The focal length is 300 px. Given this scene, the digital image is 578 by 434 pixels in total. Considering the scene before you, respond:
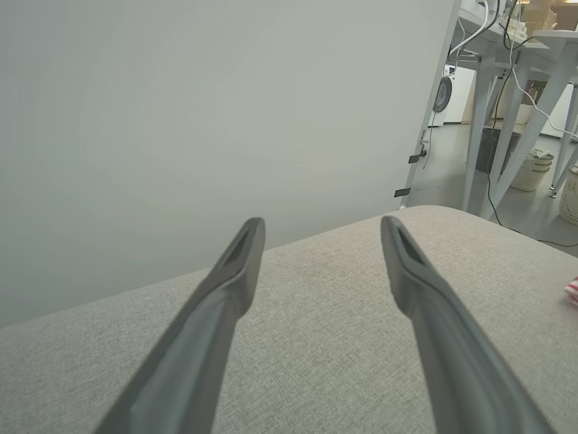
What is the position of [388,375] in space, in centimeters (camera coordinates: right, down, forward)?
(6.8, 10.9, 19.8)

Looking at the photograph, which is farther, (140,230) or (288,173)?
(288,173)

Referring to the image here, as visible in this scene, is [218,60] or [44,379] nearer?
[44,379]

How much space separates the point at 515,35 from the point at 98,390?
1244mm

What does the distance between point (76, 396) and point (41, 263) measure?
1.055ft

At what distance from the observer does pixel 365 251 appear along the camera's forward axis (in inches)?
14.14

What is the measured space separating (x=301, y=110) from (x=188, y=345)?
1.659ft

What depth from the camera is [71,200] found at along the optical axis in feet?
1.322

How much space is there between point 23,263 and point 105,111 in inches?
9.17

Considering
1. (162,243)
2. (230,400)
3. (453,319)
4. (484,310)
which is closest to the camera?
(453,319)

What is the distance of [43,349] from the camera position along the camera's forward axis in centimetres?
21.4

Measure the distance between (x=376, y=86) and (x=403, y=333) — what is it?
0.512 meters

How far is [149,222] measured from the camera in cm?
46.8

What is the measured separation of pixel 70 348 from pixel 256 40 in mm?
428

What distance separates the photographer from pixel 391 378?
197mm

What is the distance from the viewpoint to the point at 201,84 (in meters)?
0.418

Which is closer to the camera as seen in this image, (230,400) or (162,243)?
(230,400)

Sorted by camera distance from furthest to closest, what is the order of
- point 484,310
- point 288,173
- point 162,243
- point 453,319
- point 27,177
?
point 288,173, point 162,243, point 27,177, point 484,310, point 453,319

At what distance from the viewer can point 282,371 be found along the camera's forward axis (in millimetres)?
199

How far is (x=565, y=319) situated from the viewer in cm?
26.1

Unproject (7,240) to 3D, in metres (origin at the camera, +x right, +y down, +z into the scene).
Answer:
(-0.357, 0.030, 0.385)

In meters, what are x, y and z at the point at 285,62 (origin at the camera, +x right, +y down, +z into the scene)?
(-0.005, -0.250, 0.466)

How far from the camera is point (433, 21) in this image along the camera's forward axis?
1.922ft
